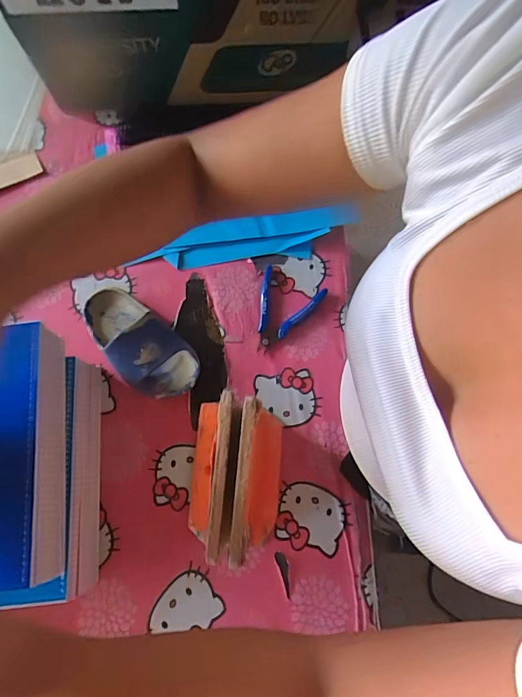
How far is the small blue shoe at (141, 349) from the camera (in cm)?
50.2
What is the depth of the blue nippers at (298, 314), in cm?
54.0
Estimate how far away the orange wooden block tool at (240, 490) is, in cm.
43.5
